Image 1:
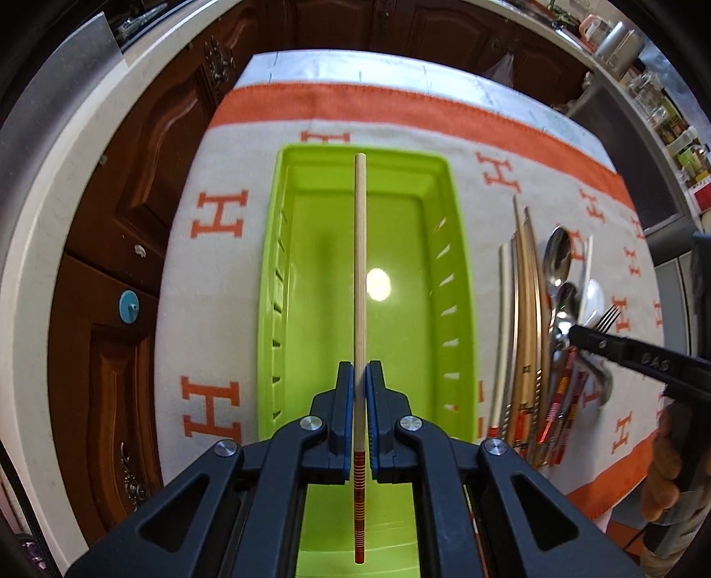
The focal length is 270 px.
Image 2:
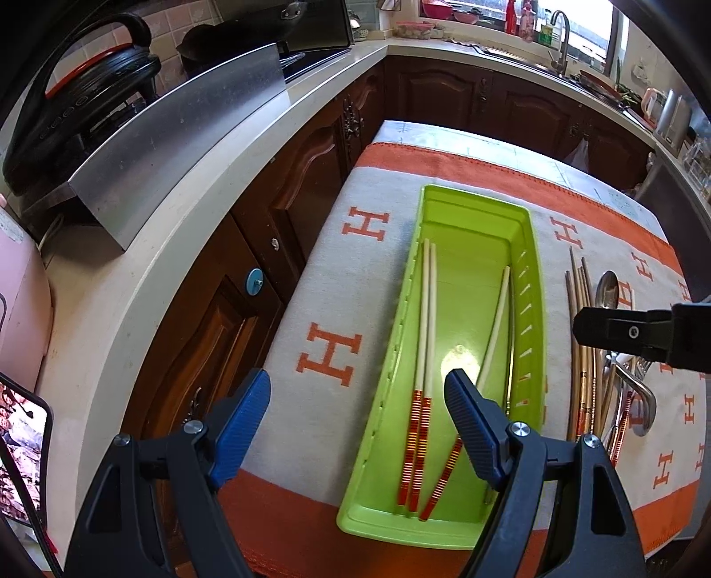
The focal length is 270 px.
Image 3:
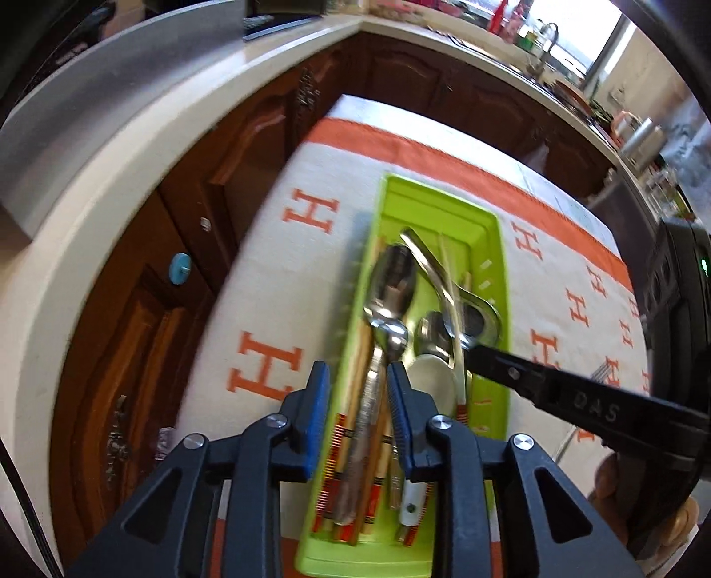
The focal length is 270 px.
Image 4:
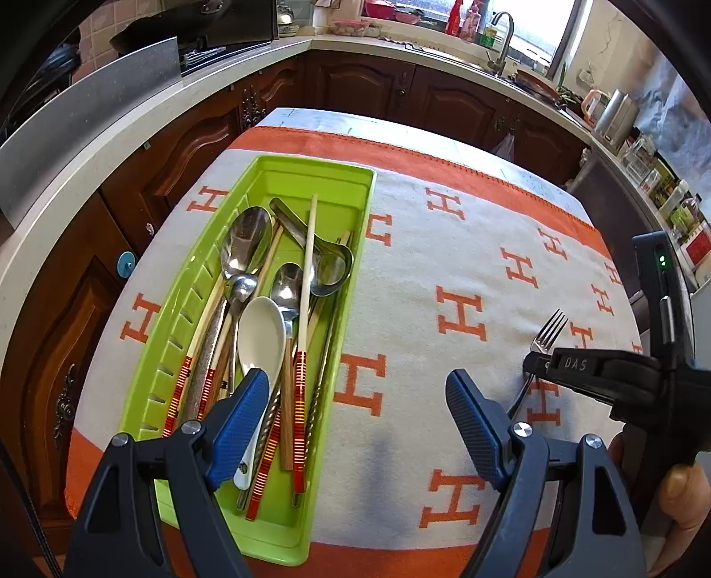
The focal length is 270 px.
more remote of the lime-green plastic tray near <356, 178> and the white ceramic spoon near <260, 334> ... The lime-green plastic tray.
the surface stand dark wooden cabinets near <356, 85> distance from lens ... 69.8 cm.
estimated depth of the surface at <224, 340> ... 17.6 cm.
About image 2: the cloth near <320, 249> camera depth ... 27.5 cm.
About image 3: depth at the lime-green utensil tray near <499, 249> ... 21.2 cm.
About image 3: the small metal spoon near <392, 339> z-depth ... 18.7 cm.
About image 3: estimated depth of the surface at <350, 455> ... 15.9 cm.
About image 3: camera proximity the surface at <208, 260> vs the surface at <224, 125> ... The surface at <224, 125>.
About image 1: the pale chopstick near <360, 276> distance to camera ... 12.0 cm.
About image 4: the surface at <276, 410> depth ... 15.8 cm.
